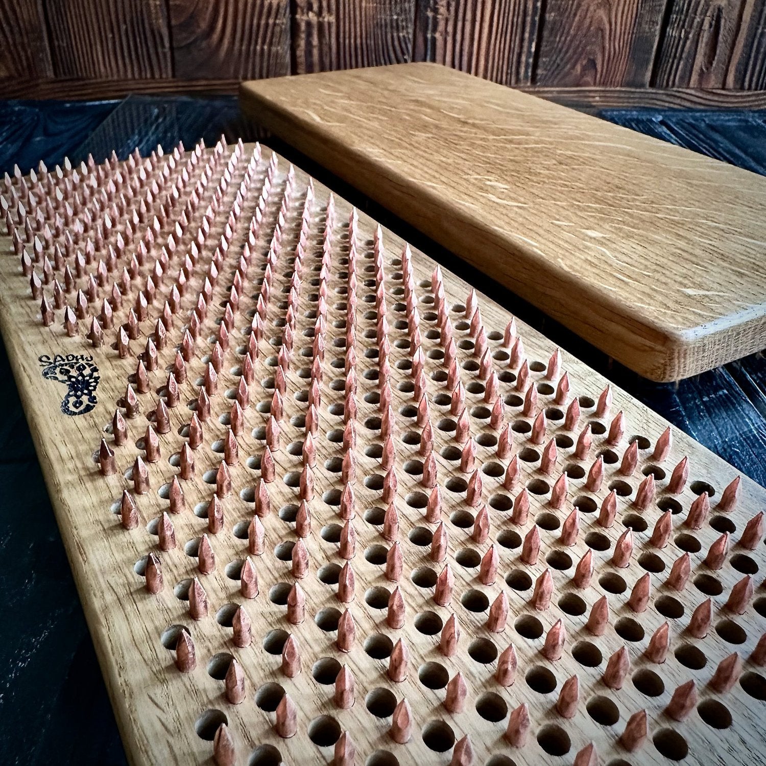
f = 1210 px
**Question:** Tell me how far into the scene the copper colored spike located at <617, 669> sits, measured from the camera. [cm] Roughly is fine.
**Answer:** Approximately 35 centimetres

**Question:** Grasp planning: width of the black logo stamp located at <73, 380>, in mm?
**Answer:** Approximately 25 millimetres

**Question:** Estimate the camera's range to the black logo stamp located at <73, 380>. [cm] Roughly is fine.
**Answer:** Approximately 47 centimetres

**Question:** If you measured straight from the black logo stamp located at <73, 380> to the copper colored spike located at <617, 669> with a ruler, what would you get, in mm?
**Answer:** Approximately 236 millimetres

